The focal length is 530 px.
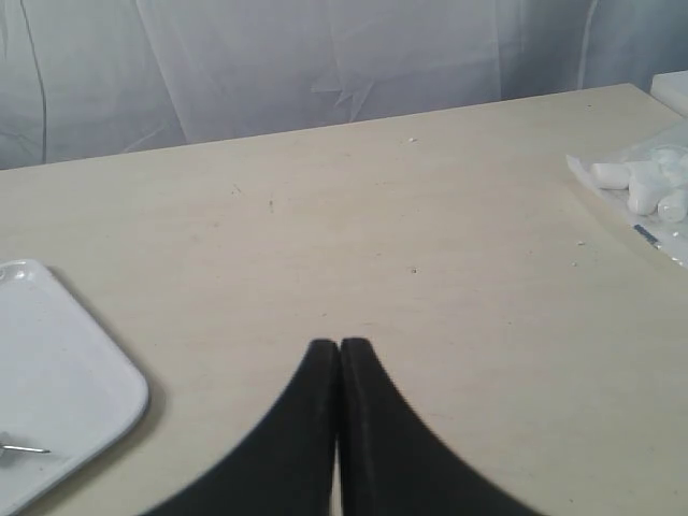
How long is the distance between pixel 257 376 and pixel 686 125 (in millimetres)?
440

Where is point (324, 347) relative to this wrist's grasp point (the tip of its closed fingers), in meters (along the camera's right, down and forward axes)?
(-0.003, -0.008, -0.009)

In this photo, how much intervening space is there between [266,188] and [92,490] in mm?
327

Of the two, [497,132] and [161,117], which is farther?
[161,117]

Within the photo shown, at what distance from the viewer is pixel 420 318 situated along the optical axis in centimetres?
36.6

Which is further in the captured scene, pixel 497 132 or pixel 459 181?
pixel 497 132

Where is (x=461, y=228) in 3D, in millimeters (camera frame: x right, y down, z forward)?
(101, -6, 448)

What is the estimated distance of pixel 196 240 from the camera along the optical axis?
1.610 ft

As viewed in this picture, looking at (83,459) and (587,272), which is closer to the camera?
(83,459)

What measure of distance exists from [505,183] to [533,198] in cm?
3.5

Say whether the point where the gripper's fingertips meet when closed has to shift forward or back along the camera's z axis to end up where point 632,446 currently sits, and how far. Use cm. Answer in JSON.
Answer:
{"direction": "forward", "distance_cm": 15.2}

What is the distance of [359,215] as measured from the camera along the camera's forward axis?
0.487 meters

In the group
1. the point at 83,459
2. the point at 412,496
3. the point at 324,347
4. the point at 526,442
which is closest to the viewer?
the point at 412,496

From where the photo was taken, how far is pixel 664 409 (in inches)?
11.30

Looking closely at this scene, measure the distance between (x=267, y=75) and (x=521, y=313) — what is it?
0.526 metres

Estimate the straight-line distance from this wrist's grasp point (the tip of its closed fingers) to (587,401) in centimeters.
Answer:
23.2

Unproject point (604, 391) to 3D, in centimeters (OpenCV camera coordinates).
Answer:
(14.8, 8.8, 30.1)

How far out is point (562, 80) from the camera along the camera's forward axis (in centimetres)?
74.9

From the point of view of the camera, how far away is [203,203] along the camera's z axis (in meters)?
0.547

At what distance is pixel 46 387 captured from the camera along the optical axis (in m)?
0.358

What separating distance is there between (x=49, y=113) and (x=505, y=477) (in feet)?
2.598

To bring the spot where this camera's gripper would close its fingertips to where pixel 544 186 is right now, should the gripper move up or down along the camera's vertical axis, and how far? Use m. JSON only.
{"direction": "up", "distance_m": 0.077}

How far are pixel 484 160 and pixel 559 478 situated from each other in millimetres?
342

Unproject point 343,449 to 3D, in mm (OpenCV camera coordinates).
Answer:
(0, 40, 100)

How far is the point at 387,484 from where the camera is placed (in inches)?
2.56

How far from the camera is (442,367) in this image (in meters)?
0.330

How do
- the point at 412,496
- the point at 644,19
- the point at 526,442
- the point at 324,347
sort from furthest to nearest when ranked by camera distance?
1. the point at 644,19
2. the point at 526,442
3. the point at 324,347
4. the point at 412,496
